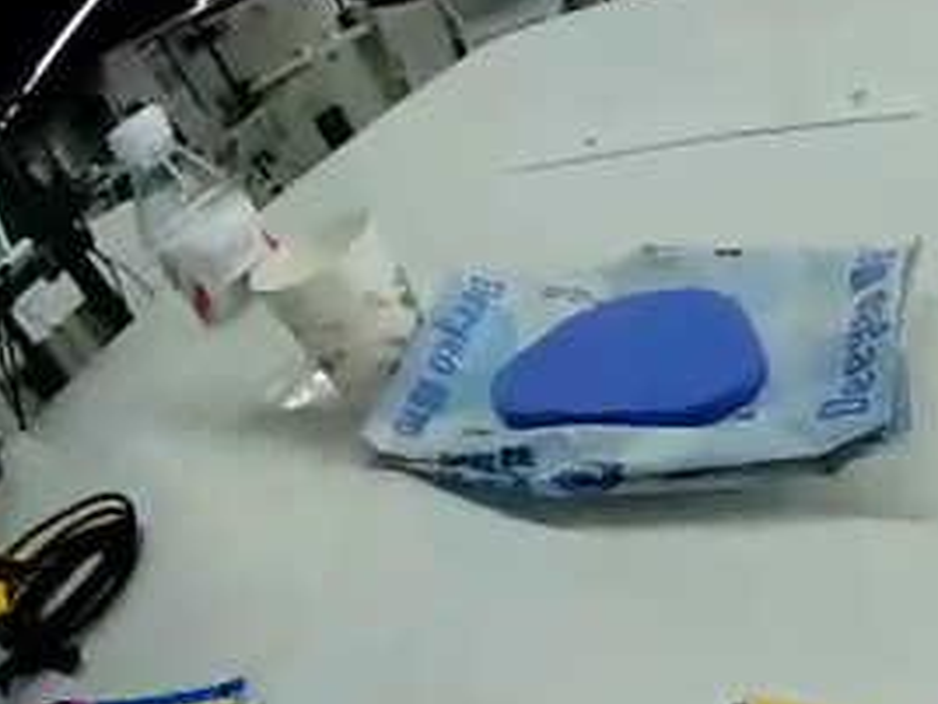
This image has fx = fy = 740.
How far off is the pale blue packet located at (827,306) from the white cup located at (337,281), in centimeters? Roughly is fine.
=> 19 cm
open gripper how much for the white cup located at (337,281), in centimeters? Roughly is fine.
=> 5 cm
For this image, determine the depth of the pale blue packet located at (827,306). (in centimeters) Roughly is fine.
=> 23 cm
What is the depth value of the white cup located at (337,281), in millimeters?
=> 301 mm
